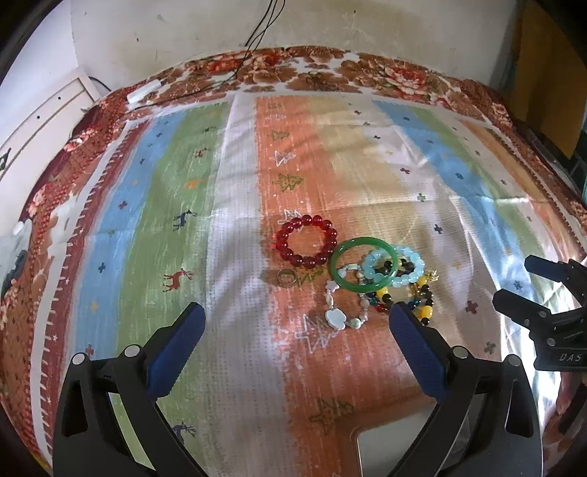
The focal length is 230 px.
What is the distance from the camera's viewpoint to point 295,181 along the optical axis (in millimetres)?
311

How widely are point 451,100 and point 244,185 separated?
0.886 m

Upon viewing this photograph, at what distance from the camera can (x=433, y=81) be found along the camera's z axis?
0.598 meters

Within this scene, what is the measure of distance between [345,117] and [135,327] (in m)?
0.520

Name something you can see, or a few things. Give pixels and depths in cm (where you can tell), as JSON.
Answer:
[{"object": "bed cover", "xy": [235, 367], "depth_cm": 17.2}, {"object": "green bangle", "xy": [363, 265]}, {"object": "red bead bracelet", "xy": [306, 240]}]

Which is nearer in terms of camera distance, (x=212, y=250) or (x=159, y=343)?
(x=159, y=343)

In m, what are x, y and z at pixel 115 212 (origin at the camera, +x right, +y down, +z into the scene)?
(-0.292, -0.048, 0.272)

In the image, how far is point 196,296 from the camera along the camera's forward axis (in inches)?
8.26

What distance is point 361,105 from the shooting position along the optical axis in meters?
0.483

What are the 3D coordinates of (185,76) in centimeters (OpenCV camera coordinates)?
(-40.6, -60.3, 58.0)

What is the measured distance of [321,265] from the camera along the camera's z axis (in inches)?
9.43

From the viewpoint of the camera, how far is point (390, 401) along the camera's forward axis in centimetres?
15.6

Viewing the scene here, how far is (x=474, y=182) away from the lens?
33.1 cm

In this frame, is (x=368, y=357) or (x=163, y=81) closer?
(x=368, y=357)

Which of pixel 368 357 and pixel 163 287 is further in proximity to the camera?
pixel 163 287

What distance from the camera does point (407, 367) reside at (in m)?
0.174

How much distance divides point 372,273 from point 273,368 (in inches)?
5.30

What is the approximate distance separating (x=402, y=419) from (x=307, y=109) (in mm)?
554
